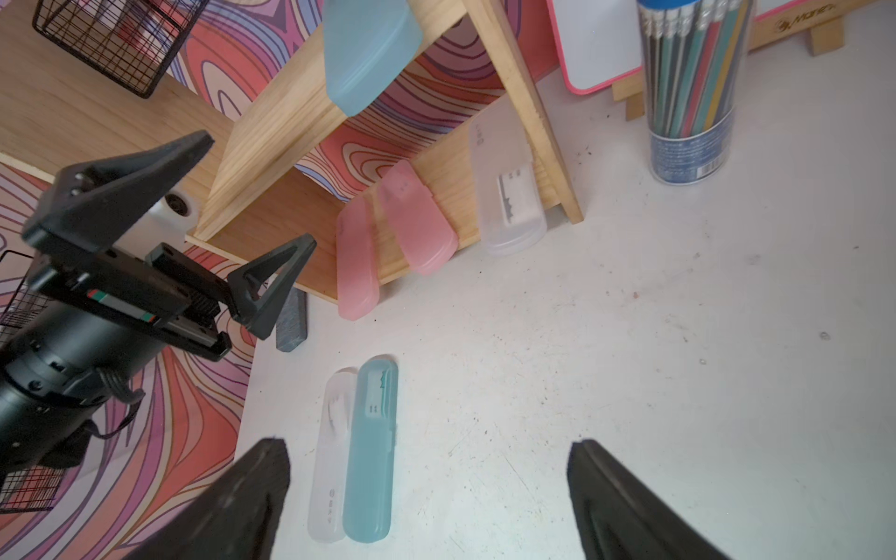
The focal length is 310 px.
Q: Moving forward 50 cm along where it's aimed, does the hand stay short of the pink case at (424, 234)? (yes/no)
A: no
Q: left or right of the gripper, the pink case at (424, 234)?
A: left
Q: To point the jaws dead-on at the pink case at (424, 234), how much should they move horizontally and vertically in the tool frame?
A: 1.5 cm to the left / 5.5 cm down
